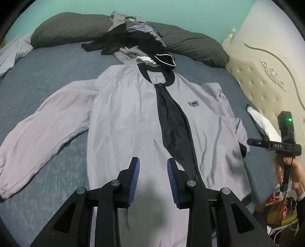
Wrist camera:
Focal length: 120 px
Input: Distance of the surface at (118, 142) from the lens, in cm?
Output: 25.9 cm
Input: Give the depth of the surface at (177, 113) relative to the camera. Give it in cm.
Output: 38.0 cm
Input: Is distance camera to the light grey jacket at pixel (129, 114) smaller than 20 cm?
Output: no
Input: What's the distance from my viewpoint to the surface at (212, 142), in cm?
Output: 36.8 cm
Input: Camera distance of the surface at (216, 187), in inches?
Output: 10.7 in
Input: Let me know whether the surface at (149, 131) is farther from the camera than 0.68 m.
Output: no
